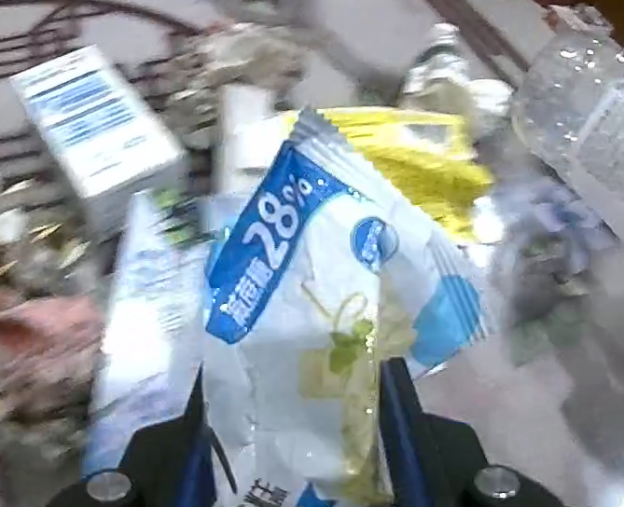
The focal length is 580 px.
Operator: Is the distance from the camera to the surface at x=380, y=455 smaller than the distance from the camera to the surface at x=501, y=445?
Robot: Yes
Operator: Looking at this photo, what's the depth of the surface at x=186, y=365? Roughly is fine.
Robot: 0.21 metres
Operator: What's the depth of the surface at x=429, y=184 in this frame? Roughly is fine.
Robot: 0.29 metres
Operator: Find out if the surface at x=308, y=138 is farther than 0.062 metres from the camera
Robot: Yes
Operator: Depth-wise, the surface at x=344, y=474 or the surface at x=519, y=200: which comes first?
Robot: The surface at x=344, y=474
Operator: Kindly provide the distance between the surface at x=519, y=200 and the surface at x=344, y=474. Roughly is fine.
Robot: 0.29 metres
